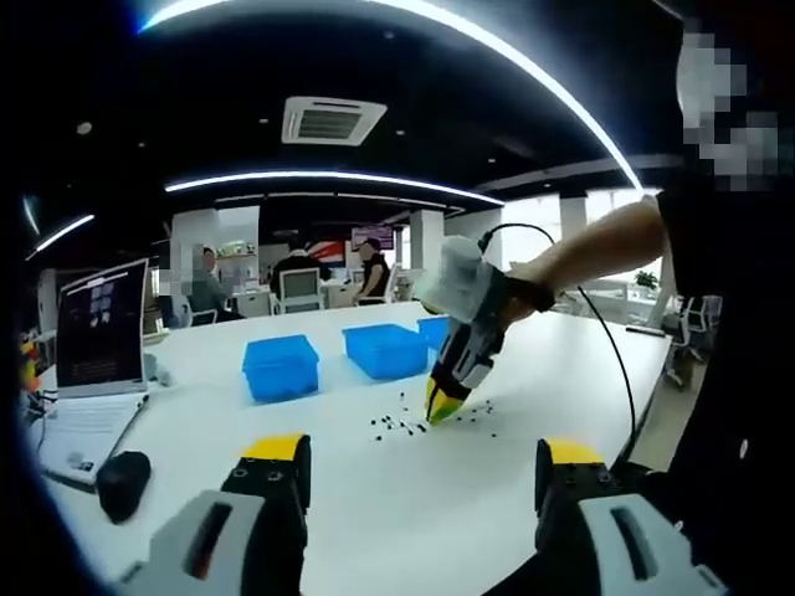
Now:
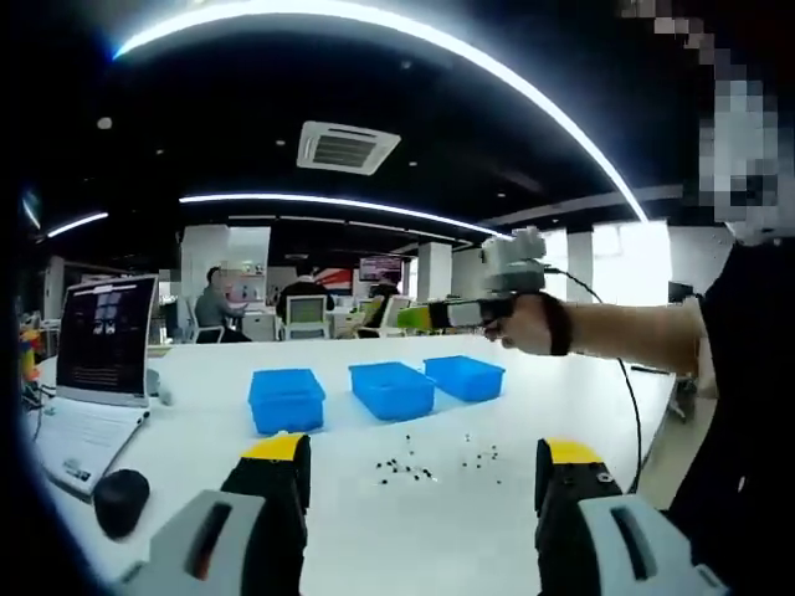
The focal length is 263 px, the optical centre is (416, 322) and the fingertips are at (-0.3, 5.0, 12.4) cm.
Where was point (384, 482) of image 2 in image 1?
[379, 438]
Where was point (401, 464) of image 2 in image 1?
[396, 420]
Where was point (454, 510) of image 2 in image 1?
[449, 466]
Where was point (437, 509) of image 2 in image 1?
[433, 467]
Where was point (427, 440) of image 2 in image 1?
[422, 396]
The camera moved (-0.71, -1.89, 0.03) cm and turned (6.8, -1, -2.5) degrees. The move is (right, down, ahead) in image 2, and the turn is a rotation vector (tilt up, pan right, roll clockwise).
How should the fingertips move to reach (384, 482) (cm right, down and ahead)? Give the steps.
Match in image 1: (379, 438)
Lens distortion: too large to triangulate
Depth ≈ 24.7 cm
Right of the camera ≈ -3.5 cm
Down from the camera ≈ 17.4 cm
Offset = (right, down, depth) - fingertips = (-3.5, 17.4, 24.7) - (-0.3, 5.0, 12.4) = (-3.2, 12.4, 12.3) cm
Would closing now pinch that exact spot? no
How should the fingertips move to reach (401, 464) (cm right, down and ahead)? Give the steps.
Match in image 1: (396, 420)
Lens distortion: too large to triangulate
Depth ≈ 28.5 cm
Right of the camera ≈ -1.8 cm
Down from the camera ≈ 17.2 cm
Offset = (right, down, depth) - fingertips = (-1.8, 17.2, 28.5) - (-0.3, 5.0, 12.4) = (-1.5, 12.2, 16.1) cm
Would closing now pinch that exact spot? no
